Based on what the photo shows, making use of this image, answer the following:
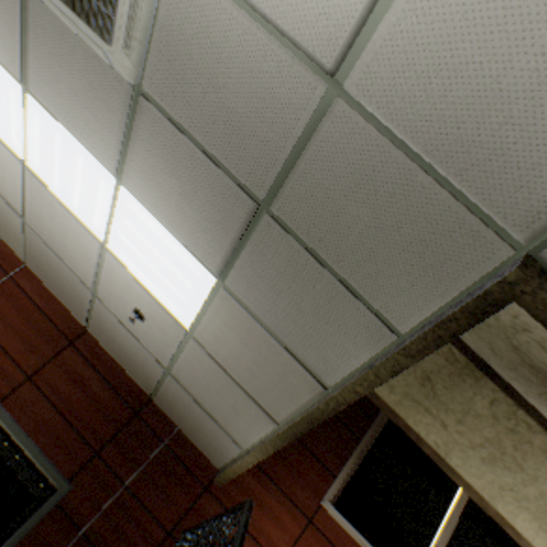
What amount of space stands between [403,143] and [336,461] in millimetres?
5318

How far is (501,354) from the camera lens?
15.2 ft

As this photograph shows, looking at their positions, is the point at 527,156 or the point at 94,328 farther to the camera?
the point at 94,328

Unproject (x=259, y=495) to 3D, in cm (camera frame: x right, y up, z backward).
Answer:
(-12, -214, -668)

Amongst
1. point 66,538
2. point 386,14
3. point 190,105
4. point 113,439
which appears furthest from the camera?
point 113,439

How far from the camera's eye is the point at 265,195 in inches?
125

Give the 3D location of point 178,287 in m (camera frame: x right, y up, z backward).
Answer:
(-0.69, -0.06, -4.58)

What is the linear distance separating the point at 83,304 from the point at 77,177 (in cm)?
206

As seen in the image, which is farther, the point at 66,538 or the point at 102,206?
the point at 66,538

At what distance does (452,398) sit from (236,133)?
439cm

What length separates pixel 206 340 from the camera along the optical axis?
4.82m

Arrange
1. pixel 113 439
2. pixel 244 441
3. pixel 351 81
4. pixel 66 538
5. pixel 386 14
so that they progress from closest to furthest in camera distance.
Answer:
pixel 386 14 → pixel 351 81 → pixel 244 441 → pixel 66 538 → pixel 113 439

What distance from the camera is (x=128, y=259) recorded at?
16.0 ft

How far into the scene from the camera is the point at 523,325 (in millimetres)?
3259

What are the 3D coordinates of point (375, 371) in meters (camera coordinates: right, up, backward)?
(0.56, -0.49, -3.38)

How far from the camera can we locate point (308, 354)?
3.94m

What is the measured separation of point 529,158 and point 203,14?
5.12ft

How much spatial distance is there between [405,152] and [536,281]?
70 centimetres

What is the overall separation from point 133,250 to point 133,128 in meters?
1.31

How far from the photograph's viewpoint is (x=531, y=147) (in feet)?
6.51

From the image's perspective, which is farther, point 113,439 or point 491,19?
point 113,439

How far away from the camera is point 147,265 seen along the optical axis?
4707 millimetres

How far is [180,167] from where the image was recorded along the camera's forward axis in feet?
11.6
